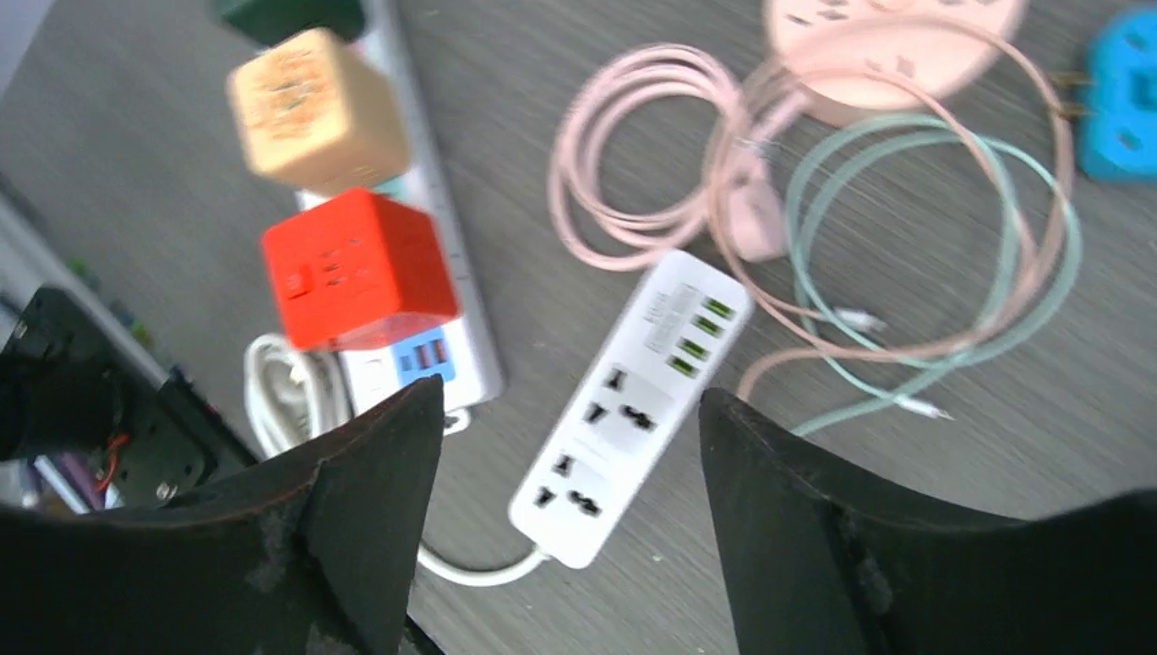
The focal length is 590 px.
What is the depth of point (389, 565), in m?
0.108
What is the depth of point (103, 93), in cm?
42.6
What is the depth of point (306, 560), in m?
0.076
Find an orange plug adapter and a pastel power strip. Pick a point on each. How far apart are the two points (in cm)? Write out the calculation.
Orange plug adapter: at (359, 279), depth ≈ 25.5 cm
Pastel power strip: at (685, 317), depth ≈ 27.3 cm
Difference in the image plane ≈ 14.5 cm
Depth difference = 27.3 - 25.5 = 1.8 cm
Straight-line distance = √(difference in the image plane² + depth difference²) = √(14.5² + 1.8²) = 14.6 cm
